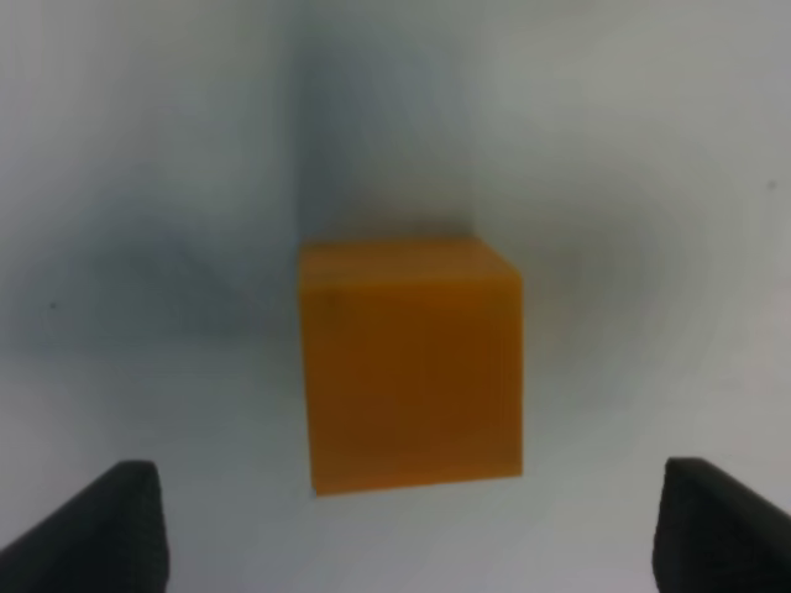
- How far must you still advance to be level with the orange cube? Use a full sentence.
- The approach-axis offset between the TCP and the orange cube is 0.023 m.
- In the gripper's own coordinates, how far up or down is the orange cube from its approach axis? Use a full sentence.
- The up/down offset of the orange cube from the tool axis, in the gripper's frame, is 0.019 m up.
